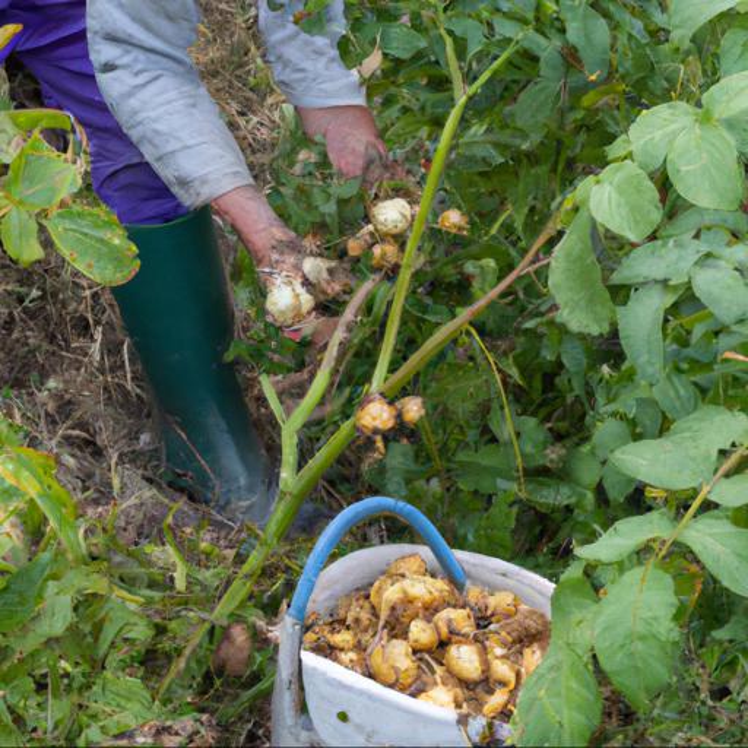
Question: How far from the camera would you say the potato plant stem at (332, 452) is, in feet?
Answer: 5.1

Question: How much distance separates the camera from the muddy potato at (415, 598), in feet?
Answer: 4.6

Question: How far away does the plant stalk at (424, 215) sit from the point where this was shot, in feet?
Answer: 5.1

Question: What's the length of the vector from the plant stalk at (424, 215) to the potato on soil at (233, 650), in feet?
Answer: 1.5

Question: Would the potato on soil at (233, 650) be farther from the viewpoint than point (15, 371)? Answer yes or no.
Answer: no

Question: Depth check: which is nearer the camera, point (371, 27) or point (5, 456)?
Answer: point (5, 456)

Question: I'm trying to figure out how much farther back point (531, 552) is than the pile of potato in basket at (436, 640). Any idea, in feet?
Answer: 1.1

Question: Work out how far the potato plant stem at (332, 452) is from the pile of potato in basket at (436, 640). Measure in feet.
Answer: 0.8

